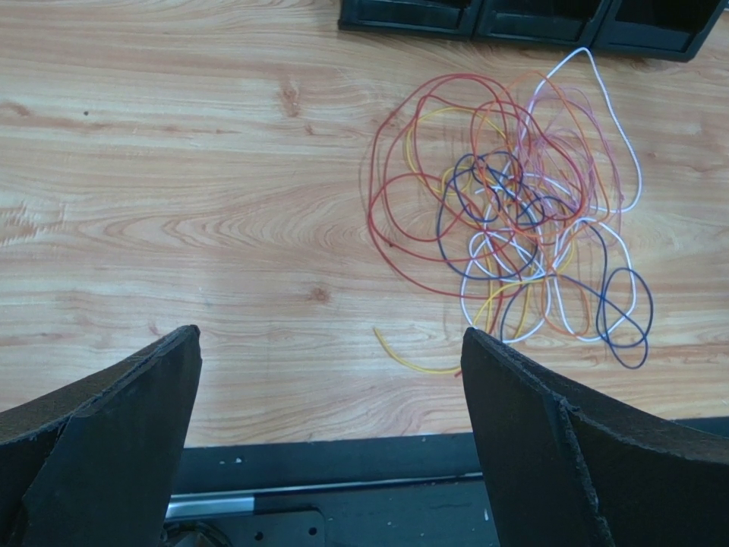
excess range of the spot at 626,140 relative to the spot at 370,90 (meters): 0.067
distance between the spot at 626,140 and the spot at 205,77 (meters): 0.412
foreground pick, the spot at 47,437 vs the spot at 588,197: spot at 47,437
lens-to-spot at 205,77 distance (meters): 0.405
